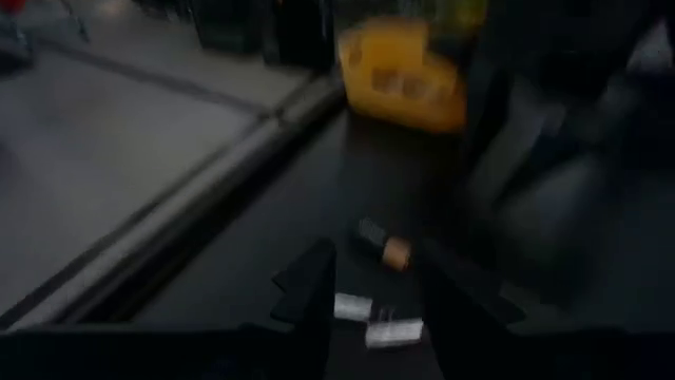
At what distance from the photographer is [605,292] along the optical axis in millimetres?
219

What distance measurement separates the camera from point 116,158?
169.0 centimetres

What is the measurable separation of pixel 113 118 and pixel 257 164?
2105 mm

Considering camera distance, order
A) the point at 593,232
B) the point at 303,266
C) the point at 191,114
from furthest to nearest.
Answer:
the point at 191,114 → the point at 593,232 → the point at 303,266

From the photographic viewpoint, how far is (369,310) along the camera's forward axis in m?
0.21

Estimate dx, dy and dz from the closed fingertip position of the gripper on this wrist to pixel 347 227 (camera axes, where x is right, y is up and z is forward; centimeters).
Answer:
(-0.4, -0.8, 15.7)

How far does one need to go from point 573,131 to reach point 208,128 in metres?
1.90

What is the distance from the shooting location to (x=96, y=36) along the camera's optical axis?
9.468ft

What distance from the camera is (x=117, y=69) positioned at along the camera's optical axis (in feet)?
7.95

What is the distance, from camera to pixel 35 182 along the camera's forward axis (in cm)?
157.9

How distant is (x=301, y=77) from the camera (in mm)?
2268

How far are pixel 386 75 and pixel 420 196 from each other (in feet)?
0.65

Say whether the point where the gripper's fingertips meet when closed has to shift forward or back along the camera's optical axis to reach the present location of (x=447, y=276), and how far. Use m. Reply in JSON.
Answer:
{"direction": "back", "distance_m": 0.032}

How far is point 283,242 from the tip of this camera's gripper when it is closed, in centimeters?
16.0

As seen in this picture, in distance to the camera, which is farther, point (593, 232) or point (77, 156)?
point (77, 156)

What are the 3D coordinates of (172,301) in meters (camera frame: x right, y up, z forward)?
(-0.112, -0.073, 0.227)

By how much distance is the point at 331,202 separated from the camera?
0.29m

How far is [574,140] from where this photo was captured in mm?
203

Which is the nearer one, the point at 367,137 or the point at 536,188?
the point at 536,188

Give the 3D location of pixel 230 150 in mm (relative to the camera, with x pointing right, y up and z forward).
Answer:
(-550, 213, 1717)

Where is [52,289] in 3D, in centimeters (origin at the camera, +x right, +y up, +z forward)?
(-100.4, -33.8, 117.9)

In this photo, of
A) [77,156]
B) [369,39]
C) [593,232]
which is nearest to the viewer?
[593,232]

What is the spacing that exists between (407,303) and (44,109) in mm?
2652

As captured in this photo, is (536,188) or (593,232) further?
(536,188)

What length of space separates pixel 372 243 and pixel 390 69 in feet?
0.82

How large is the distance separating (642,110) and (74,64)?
3271mm

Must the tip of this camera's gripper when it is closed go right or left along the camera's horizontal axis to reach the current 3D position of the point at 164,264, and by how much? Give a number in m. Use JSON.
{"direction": "left", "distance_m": 0.133}
